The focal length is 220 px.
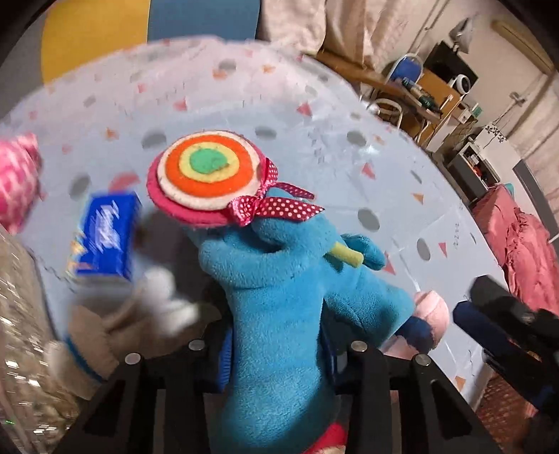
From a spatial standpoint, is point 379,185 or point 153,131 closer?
point 153,131

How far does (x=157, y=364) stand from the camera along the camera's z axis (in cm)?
6.4

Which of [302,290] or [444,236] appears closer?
[302,290]

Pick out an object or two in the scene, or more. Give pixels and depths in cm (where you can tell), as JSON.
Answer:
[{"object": "white sock", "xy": [157, 285]}, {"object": "glittery box", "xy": [19, 318]}, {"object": "blue tissue pack", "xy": [104, 232], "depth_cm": 12.9}, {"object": "blue plush toy", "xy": [279, 311], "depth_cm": 8.8}]

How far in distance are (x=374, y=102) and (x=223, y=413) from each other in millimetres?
1098

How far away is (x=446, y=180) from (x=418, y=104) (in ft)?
3.49

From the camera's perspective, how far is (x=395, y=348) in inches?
5.14

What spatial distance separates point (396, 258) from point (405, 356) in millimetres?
125

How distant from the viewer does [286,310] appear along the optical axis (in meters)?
0.09

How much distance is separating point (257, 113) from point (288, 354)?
30.4cm

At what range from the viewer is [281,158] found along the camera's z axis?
0.26m

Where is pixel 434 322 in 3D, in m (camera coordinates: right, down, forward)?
(0.143, 0.083, 0.150)

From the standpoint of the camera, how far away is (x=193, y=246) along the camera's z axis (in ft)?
0.56

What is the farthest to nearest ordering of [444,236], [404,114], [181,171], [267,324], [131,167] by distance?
[404,114], [444,236], [131,167], [181,171], [267,324]

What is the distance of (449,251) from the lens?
0.27 meters

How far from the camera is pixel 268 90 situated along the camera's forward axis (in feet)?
1.00

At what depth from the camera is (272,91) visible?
0.31m

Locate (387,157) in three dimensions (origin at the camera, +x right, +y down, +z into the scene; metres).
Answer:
(0.188, -0.125, 0.339)
